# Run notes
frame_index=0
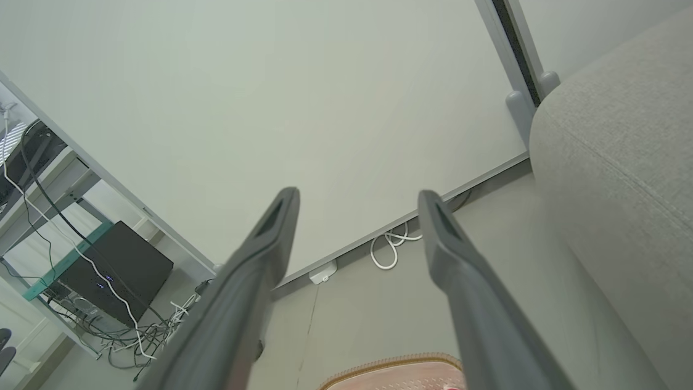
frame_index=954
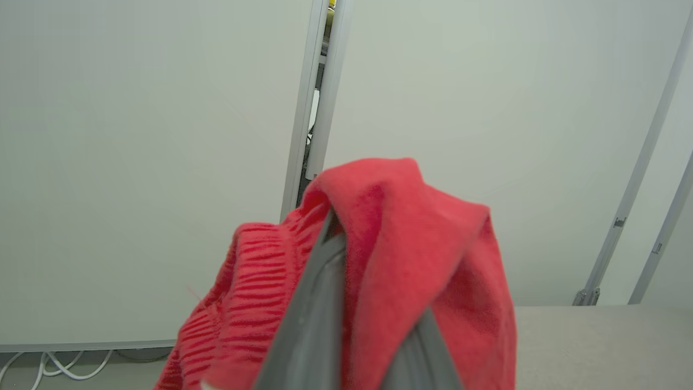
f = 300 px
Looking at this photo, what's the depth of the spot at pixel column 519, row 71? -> ~69.2 cm.
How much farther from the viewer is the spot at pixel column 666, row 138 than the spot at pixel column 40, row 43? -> ~38.1 cm.
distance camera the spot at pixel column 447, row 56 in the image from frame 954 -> ~64.3 cm.
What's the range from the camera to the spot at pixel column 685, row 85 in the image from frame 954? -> ~79.5 cm.
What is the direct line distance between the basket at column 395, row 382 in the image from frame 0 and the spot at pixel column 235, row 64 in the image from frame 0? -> ~68.3 cm.
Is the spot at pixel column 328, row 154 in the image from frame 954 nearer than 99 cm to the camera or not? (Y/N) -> Y.
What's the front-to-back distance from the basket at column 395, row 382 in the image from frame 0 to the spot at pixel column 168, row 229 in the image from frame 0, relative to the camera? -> ~41.5 cm.
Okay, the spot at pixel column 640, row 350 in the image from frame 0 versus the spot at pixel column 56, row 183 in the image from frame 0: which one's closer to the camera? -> The spot at pixel column 640, row 350 in the image from frame 0.
